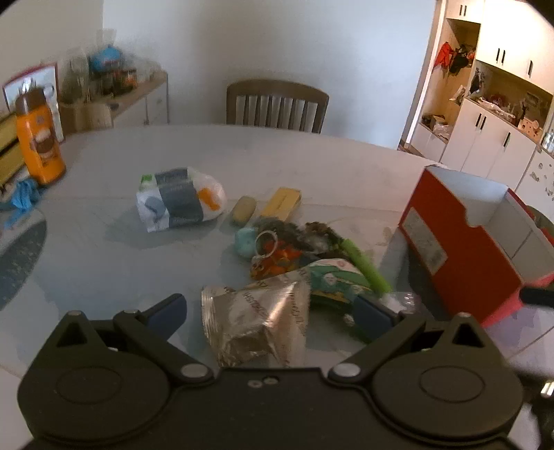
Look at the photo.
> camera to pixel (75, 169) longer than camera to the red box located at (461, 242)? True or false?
true
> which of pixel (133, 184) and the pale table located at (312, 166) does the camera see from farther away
the pale table located at (312, 166)
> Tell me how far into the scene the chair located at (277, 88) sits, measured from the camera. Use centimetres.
approx. 100.2 centimetres
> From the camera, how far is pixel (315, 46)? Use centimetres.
approx. 94.9 centimetres
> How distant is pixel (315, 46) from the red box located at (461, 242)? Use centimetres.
approx. 113.5 centimetres
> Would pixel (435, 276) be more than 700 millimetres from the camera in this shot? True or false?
false
